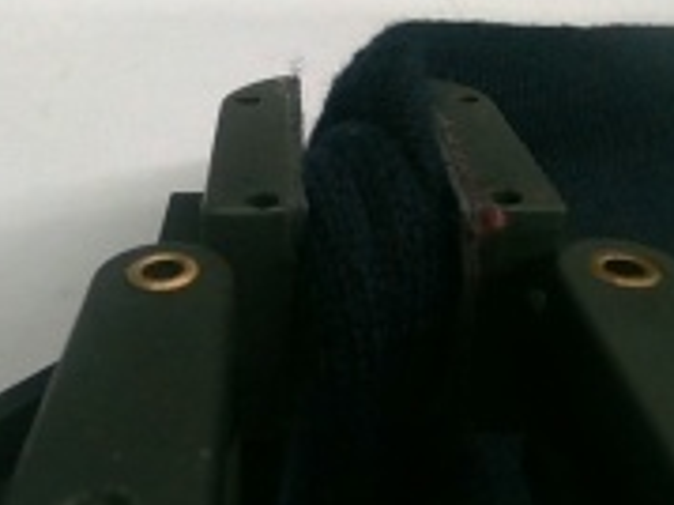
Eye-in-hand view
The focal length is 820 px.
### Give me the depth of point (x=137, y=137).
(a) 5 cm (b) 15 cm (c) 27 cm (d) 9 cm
(b)

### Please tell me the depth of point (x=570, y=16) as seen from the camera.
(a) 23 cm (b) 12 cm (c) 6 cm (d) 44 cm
(a)

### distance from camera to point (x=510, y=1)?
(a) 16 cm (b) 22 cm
(b)

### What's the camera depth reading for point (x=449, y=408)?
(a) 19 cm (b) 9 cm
(b)

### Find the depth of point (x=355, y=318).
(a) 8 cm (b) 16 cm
(a)

